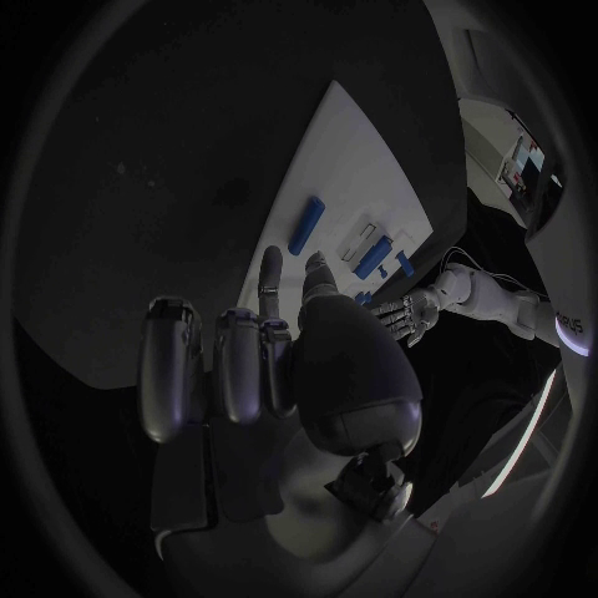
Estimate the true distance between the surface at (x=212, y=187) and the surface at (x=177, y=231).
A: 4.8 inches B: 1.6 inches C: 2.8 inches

B: 1.6 inches

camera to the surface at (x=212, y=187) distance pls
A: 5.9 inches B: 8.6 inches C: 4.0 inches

C: 4.0 inches

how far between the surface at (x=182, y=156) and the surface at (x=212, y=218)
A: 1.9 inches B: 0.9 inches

A: 1.9 inches

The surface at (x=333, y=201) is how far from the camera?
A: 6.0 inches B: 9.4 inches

A: 6.0 inches

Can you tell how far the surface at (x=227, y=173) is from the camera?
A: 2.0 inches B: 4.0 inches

B: 4.0 inches

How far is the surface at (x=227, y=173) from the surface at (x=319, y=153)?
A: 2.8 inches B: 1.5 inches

A: 2.8 inches

